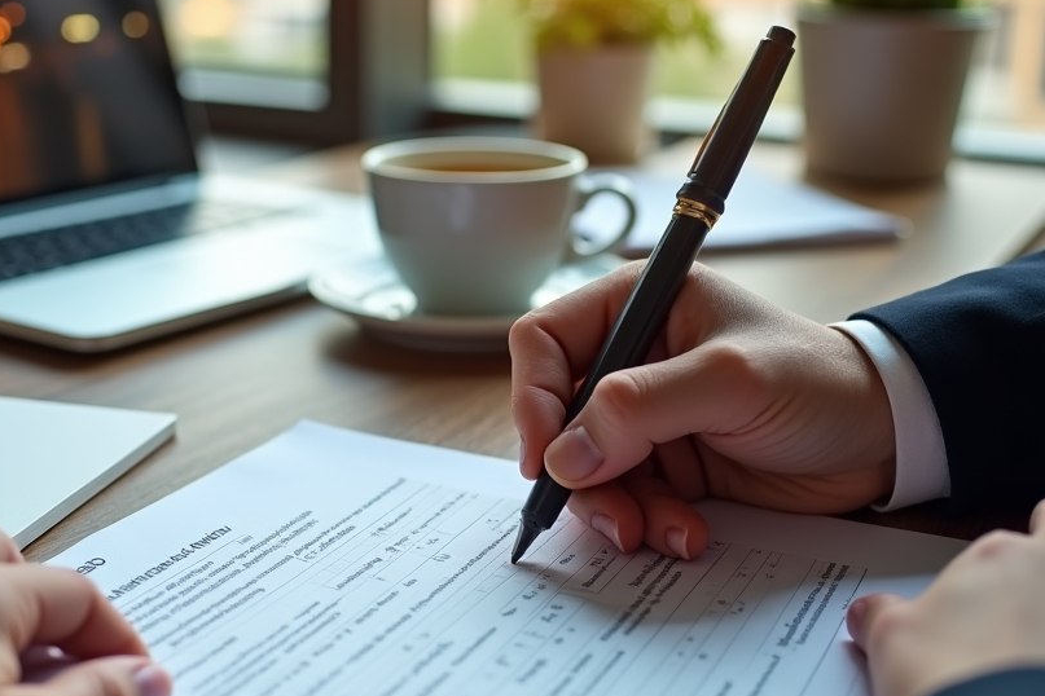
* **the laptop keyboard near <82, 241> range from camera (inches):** 40
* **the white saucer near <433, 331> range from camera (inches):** 35
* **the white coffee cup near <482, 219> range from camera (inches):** 35
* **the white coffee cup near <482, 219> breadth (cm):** 8
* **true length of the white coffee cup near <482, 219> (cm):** 11
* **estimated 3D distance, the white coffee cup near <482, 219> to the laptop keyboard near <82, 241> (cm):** 23
